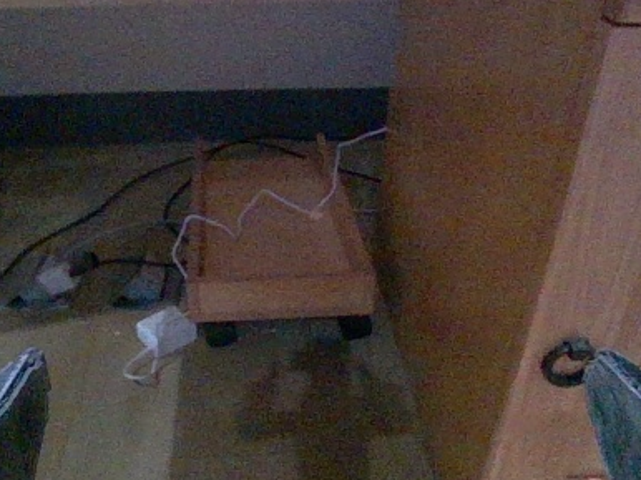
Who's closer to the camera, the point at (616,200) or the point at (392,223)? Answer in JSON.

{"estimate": "point at (616,200)"}

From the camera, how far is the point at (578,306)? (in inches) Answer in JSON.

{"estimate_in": 18.6}

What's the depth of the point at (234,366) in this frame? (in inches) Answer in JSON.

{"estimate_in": 34.4}

